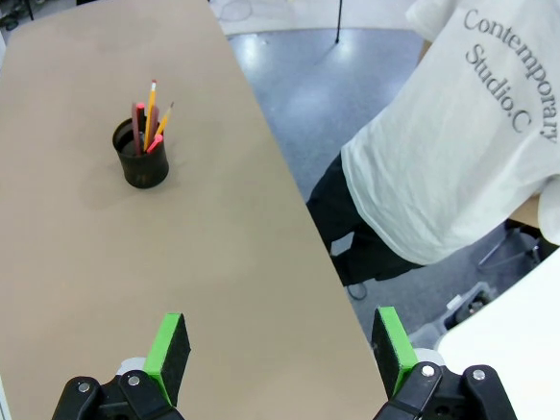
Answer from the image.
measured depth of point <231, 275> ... 0.538 m.
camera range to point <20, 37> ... 0.699 m.
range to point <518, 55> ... 0.352 m.
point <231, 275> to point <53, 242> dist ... 0.312 m.
